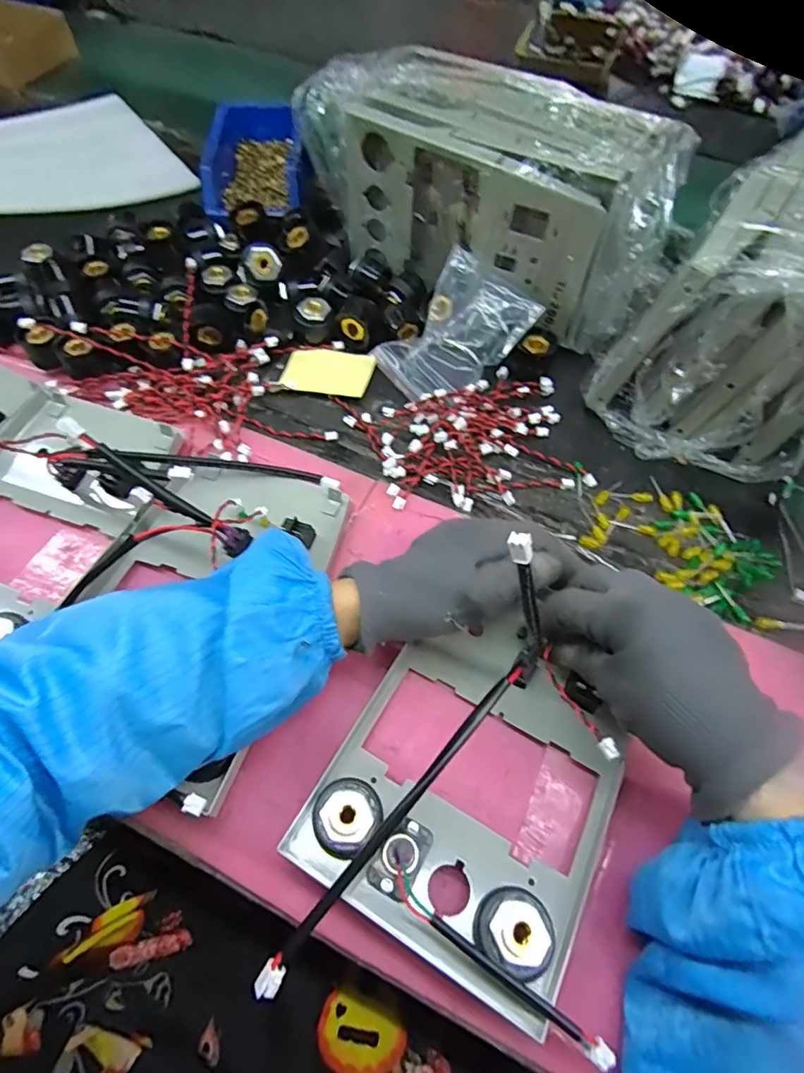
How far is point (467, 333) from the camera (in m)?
0.449
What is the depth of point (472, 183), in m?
0.433
